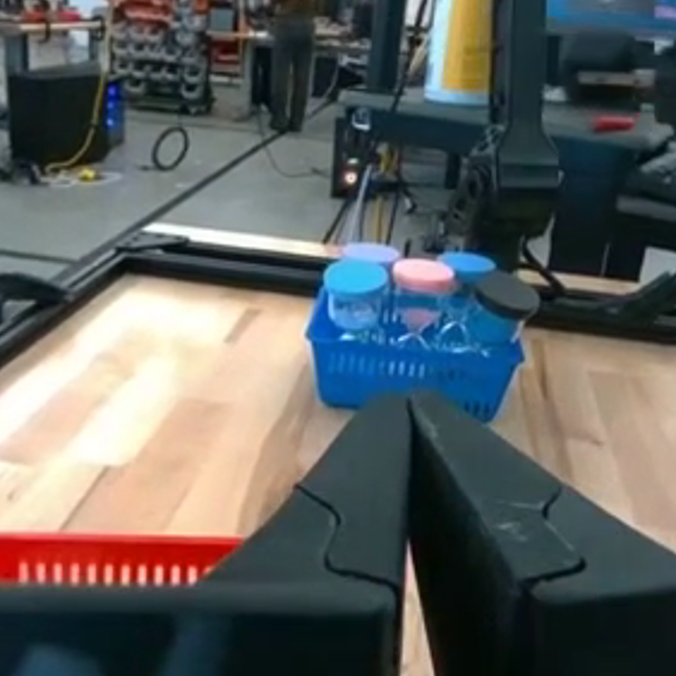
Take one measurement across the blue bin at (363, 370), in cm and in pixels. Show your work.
Physical size ≈ 13.8 cm
Edge pixels: (312, 347), (503, 394)
Apparent size = sqrt((503 - 312)^2 + (394 - 347)^2) = 197 px
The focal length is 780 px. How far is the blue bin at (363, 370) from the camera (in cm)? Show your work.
Distance = focal length * physical size / apparent size = 780 * 13.8 / 197 = 54.6 cm
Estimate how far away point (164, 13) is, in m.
5.034
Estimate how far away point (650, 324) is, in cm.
73.0
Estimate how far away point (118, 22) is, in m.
5.032
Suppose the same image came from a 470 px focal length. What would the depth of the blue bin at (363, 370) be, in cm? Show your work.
Distance = focal length * physical size / apparent size = 470 * 13.8 / 197 = 32.9 cm
